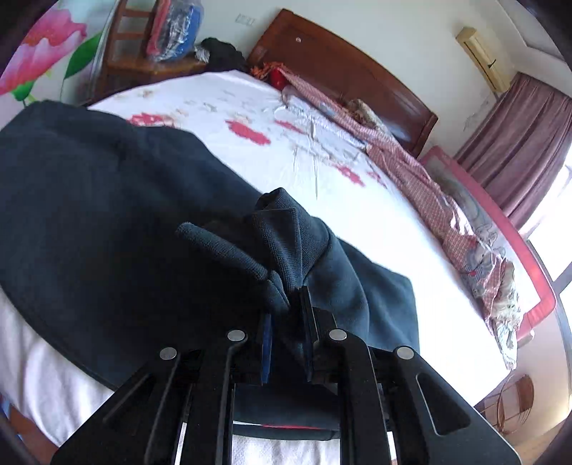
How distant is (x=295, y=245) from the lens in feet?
0.494

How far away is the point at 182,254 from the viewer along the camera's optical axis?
0.155 m

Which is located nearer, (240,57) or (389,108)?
(240,57)

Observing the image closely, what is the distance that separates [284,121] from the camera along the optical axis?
63.3 cm

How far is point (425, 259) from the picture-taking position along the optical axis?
484mm

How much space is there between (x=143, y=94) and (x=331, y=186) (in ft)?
1.515

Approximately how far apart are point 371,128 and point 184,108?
120.2 cm

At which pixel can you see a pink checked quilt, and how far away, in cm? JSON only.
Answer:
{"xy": [404, 168], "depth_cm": 90.9}

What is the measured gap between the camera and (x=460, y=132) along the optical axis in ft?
5.439

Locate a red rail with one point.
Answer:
(536, 265)

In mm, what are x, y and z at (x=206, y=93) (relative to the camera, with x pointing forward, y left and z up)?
(487, 220, 409)

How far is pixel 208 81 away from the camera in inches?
23.55

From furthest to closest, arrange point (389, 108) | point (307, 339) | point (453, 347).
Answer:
point (389, 108)
point (453, 347)
point (307, 339)

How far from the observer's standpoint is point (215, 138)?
0.332m

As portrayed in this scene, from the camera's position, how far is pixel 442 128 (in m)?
1.673

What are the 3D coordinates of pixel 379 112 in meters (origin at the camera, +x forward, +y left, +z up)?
(1.593, -0.827, 1.124)

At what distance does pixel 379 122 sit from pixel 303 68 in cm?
74.4

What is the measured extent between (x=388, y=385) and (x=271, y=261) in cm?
9.4

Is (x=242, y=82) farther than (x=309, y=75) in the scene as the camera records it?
No
